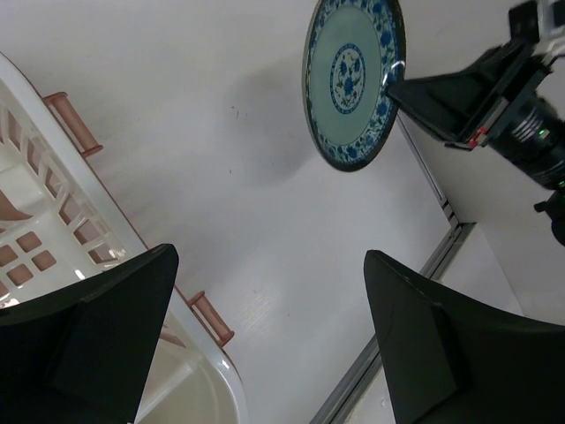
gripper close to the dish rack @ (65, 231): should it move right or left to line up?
left

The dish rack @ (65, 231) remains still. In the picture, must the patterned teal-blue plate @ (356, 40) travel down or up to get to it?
down

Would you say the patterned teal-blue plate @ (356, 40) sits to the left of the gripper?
no

